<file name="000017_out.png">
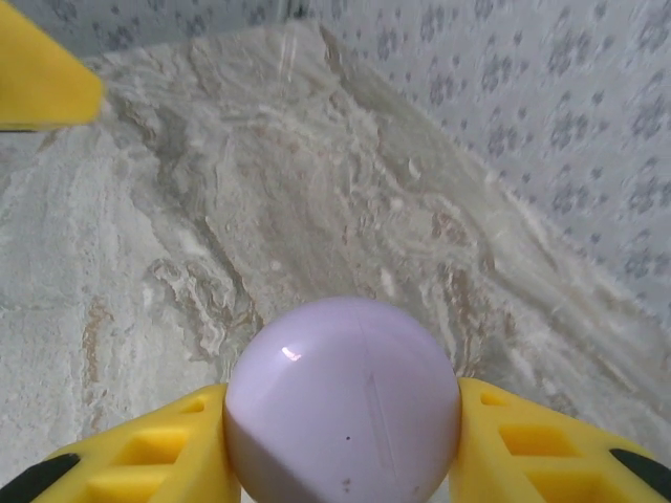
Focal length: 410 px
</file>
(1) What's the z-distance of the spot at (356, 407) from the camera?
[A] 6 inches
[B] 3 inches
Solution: [B]
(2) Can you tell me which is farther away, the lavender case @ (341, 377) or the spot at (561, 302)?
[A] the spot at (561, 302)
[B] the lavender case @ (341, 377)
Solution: [A]
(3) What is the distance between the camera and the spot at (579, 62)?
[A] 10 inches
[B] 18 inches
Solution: [B]
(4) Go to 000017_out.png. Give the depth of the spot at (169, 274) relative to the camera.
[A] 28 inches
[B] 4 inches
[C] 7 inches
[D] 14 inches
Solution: [D]
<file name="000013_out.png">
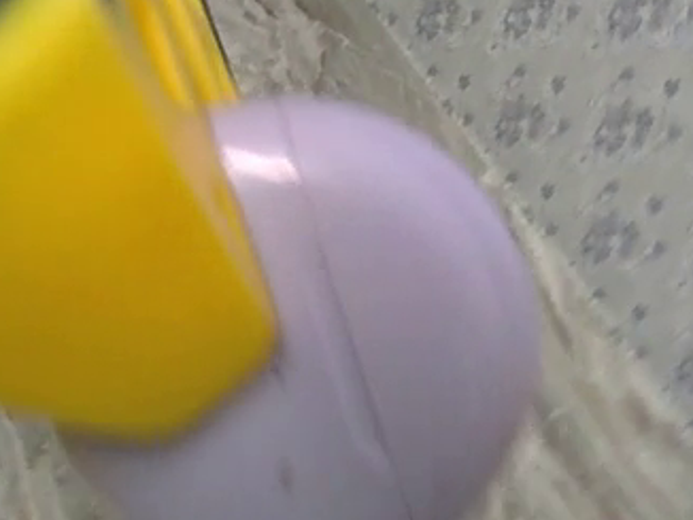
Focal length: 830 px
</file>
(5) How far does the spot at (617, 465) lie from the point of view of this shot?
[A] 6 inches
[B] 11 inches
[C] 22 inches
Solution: [C]
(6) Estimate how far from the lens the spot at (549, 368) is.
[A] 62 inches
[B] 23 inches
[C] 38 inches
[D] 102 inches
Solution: [B]
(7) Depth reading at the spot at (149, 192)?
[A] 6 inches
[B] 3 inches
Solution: [B]
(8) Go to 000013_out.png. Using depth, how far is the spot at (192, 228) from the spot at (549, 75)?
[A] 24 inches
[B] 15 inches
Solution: [A]
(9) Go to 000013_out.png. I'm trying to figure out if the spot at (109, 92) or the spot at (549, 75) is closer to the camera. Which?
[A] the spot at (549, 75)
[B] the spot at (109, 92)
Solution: [B]
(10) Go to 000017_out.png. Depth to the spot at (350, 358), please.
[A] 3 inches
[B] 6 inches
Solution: [A]
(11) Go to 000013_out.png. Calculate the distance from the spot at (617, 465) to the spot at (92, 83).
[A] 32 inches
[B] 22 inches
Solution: [B]
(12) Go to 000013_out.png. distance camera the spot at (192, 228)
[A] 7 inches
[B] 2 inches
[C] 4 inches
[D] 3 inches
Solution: [D]
